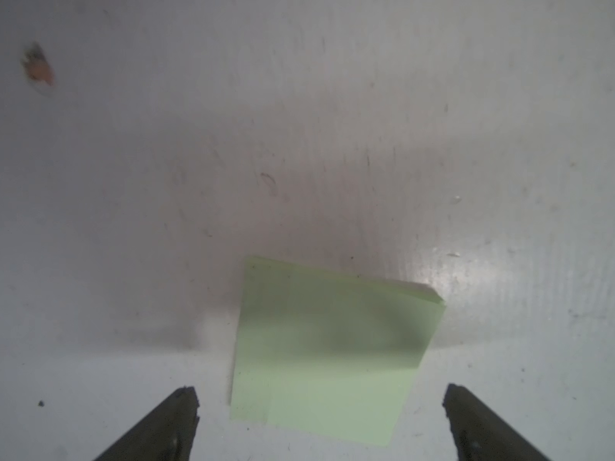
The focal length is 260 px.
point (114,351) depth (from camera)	0.117m.
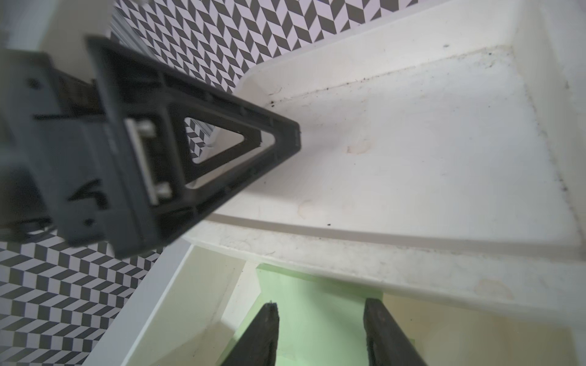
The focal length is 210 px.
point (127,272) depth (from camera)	0.539m.
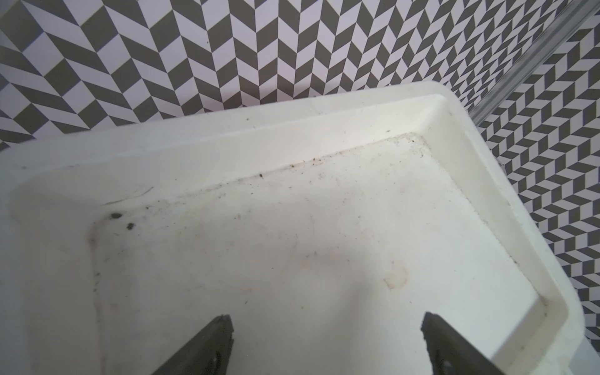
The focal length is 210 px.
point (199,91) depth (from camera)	0.272m.
